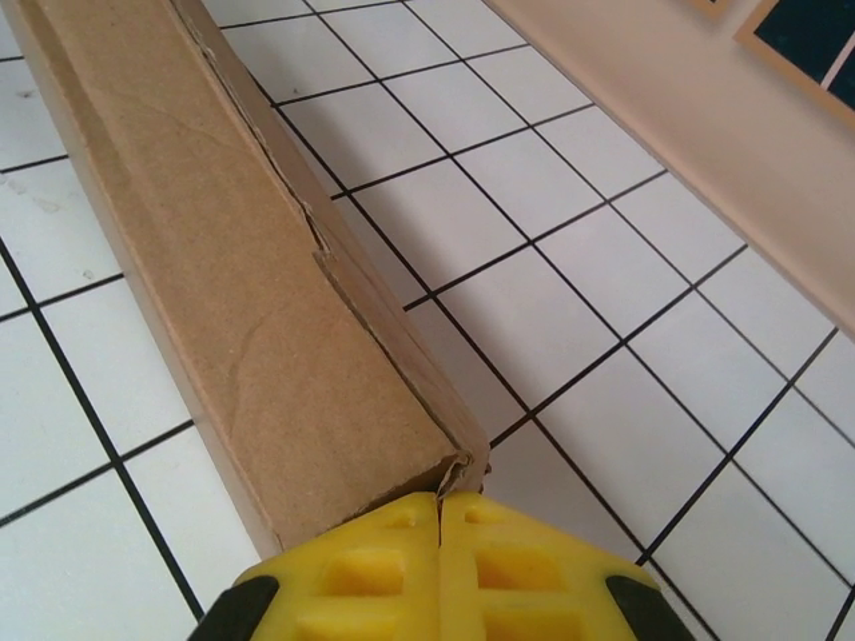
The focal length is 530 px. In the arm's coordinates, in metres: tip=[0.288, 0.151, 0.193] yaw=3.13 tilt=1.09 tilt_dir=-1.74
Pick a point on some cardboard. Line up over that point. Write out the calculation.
Cardboard: at (327, 414)
Where the gripper would land: (321, 622)
Gap right in the image ≈ -0.020 m
Gap up in the image ≈ 0.025 m
Image right, in the arm's axes = (cos(yaw), sin(yaw)) = (cos(3.13), sin(3.13)) = (-1.000, 0.012)
Image up, in the arm's axes = (-sin(yaw), cos(yaw)) = (-0.012, -1.000)
Move = gap right × image right + gap up × image up = -0.020 × (-1.000, 0.012) + 0.025 × (-0.012, -1.000) = (0.020, -0.025) m
Target = tip + move = (0.288, 0.151) + (0.020, -0.025) = (0.308, 0.126) m
Length of the move = √(0.020² + (-0.025)²) = 0.032 m
Lined up before moving (within 0.02 m)? 0.032 ≥ 0.02, so no
